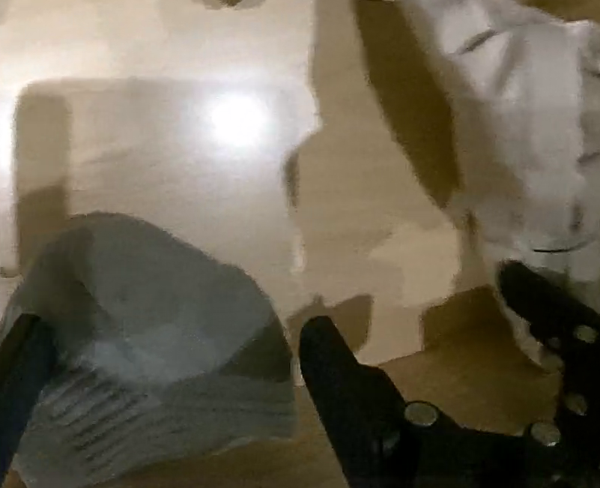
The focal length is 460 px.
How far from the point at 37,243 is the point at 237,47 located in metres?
0.096

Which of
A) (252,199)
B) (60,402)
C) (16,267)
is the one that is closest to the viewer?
(60,402)

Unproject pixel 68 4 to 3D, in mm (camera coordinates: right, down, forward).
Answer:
(-71, -78, 120)

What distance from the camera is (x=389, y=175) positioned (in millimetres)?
183

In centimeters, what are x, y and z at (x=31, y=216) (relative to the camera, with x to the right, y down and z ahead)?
(-8.6, -0.8, 13.1)

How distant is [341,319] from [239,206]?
6.6 centimetres

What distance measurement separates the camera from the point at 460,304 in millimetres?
217

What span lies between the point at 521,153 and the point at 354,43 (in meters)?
0.078

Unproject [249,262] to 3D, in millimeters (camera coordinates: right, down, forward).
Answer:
(-18, 7, 166)

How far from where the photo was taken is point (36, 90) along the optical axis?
0.122 m

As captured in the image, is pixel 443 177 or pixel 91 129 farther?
pixel 443 177

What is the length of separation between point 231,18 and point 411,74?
0.079m

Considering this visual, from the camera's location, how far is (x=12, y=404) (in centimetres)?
7.8

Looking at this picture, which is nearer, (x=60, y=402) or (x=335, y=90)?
(x=60, y=402)

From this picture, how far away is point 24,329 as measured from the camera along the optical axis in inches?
3.84

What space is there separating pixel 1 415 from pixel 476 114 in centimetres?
14.1

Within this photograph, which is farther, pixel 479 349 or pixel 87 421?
pixel 479 349

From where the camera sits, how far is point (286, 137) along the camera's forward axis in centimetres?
16.1

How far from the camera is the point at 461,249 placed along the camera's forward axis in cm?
20.9

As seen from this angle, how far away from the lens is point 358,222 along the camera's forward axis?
0.595 ft

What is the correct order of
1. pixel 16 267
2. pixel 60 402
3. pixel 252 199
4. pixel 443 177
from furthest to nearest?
pixel 443 177
pixel 252 199
pixel 16 267
pixel 60 402

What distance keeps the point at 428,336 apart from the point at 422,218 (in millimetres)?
57

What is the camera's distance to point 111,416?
0.392 feet
